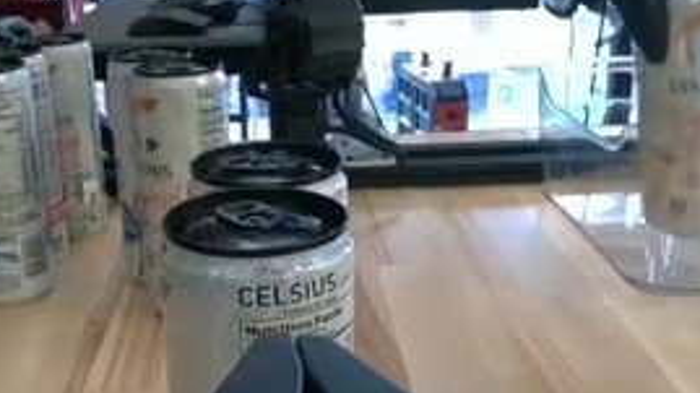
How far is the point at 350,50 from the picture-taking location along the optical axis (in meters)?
0.711

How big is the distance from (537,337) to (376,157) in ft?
1.047

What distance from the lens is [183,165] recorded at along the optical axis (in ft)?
1.590

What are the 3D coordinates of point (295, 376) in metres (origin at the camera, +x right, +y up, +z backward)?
(-0.006, -0.019, -0.091)

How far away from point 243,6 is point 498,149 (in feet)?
2.145

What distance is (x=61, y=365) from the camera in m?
0.465

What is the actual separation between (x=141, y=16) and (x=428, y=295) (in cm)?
93.0

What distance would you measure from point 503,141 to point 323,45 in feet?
0.752

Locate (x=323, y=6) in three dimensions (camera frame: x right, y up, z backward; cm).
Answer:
(-2.4, 15.0, -68.4)

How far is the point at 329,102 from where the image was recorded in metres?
0.748

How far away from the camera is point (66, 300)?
0.548 m

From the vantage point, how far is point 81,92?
0.617 metres

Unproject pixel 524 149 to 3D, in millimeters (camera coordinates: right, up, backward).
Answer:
(158, 43, -830)

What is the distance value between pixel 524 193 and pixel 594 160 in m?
0.096

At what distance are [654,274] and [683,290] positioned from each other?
0.76 inches

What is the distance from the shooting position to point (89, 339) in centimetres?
49.7

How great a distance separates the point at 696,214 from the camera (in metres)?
0.549

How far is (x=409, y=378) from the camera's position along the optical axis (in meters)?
0.465
